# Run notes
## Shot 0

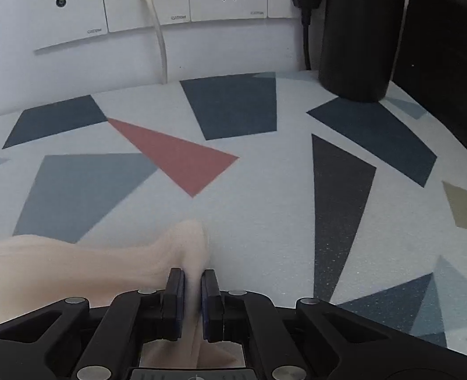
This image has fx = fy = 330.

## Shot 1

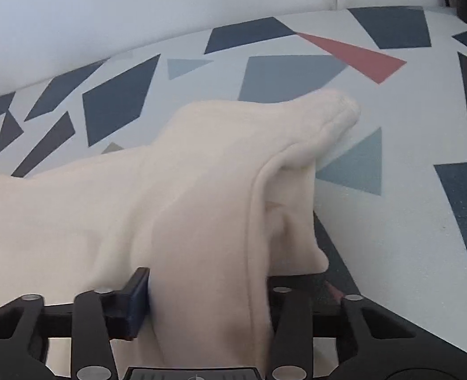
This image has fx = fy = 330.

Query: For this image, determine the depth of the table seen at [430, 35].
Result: 33.6 cm.
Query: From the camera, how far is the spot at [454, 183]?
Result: 19.5 cm.
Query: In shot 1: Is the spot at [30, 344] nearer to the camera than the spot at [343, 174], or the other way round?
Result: The spot at [30, 344].
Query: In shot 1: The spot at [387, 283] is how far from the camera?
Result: 16.1 cm.
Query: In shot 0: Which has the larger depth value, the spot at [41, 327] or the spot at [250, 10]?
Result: The spot at [250, 10].
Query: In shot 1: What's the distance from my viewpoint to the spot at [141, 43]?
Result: 43.2 cm.
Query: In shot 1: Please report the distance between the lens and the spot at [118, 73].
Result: 36.2 cm.
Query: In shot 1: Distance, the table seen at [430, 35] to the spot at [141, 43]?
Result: 39.4 cm.
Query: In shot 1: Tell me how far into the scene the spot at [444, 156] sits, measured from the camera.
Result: 21.2 cm.
